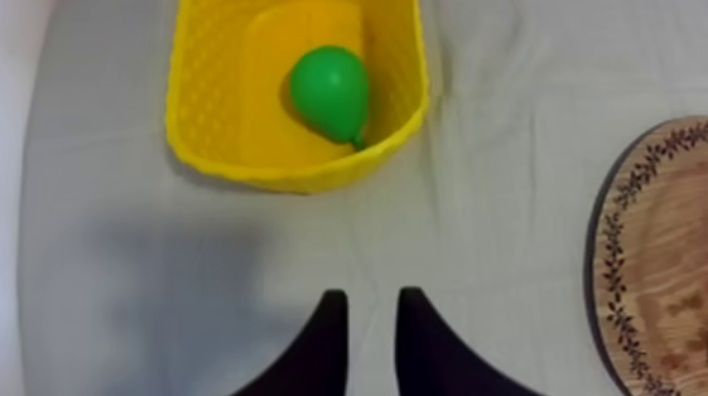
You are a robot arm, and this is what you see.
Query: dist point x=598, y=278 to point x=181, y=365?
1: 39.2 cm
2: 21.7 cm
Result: 1
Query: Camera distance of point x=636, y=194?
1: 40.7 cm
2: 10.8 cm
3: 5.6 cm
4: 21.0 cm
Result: 1
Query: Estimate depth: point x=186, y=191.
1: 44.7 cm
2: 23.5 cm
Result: 1
